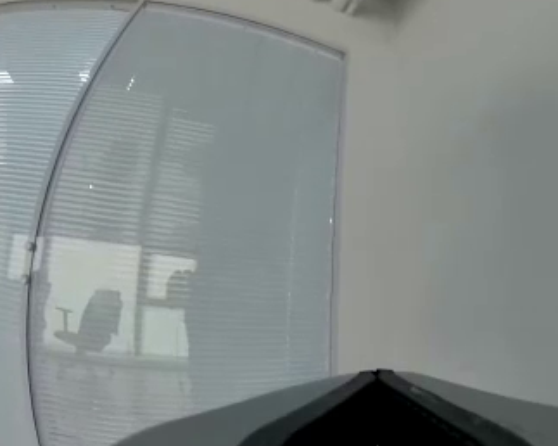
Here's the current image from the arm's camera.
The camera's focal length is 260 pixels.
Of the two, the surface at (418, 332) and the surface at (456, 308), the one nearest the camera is the surface at (456, 308).
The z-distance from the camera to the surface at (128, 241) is 875 mm.
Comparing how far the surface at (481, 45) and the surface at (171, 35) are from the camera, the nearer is the surface at (481, 45).
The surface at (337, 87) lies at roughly 1205 mm from the camera.
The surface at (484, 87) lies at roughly 675 mm from the camera.
